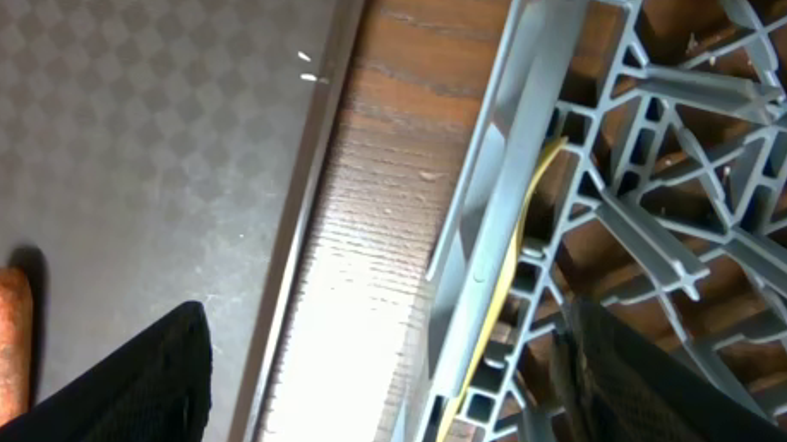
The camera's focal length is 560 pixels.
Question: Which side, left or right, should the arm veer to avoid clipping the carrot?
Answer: right

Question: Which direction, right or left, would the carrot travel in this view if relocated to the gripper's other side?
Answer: right

